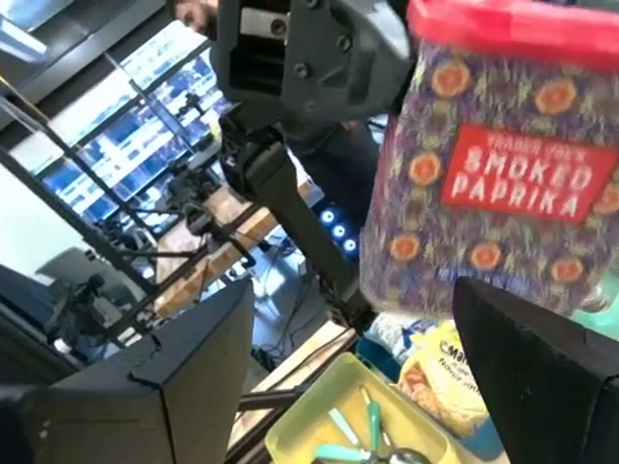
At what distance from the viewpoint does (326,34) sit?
15.1 centimetres

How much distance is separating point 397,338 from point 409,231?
556 mm

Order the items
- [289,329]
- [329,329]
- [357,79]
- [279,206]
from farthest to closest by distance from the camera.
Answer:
1. [289,329]
2. [329,329]
3. [279,206]
4. [357,79]

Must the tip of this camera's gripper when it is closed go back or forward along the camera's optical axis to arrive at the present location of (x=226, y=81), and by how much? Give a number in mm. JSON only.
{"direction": "forward", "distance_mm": 62}

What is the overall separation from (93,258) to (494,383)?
7.935 feet

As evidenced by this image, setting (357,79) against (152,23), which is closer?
(357,79)

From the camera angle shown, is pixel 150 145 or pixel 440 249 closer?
pixel 440 249

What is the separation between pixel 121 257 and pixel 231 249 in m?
0.57

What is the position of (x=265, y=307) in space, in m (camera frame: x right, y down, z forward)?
(-0.283, 0.481, 2.706)

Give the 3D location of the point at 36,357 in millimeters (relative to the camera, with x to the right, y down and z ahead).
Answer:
(-354, 163, 553)

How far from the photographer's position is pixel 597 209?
9.8 centimetres

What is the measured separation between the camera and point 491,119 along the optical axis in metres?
0.09

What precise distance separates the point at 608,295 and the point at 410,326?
0.26 m

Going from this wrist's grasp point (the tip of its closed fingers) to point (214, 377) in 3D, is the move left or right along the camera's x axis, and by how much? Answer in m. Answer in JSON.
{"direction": "left", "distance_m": 0.031}

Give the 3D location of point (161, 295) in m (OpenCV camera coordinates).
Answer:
(-0.590, 0.255, 1.699)

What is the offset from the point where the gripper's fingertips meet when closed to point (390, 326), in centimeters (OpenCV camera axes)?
(10.9, 12.7, 52.9)

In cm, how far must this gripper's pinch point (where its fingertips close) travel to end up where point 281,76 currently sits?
10.5

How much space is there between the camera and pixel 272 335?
2.39 m

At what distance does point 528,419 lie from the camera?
78mm

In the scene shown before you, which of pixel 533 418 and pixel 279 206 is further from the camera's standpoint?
pixel 279 206

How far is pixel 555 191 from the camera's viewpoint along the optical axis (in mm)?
97

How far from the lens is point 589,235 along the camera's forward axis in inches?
3.99

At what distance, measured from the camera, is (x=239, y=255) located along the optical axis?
5.440ft

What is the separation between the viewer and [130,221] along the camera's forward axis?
2.75 metres

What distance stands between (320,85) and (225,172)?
1.233 feet

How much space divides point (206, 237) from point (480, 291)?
1.75m

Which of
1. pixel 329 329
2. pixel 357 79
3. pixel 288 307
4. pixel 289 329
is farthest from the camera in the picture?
pixel 288 307
